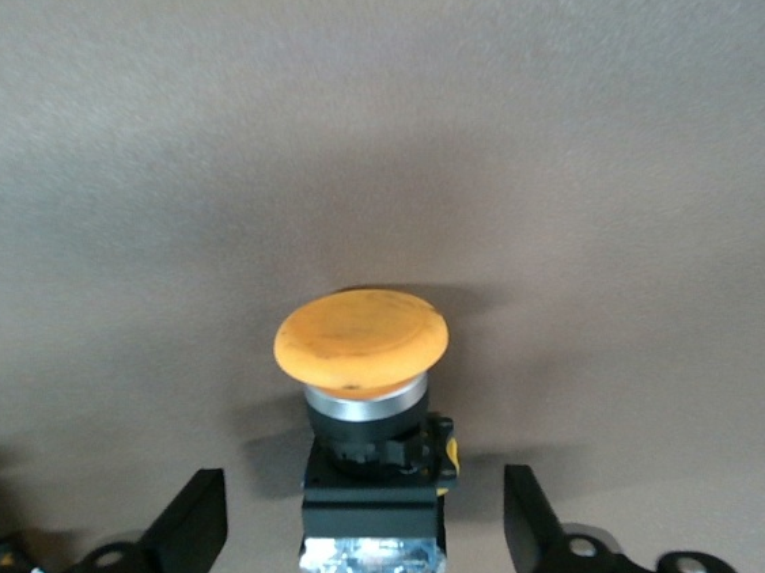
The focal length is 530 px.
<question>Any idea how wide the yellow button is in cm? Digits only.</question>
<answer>3.8</answer>
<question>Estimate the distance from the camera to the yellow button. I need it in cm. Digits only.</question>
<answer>11.4</answer>
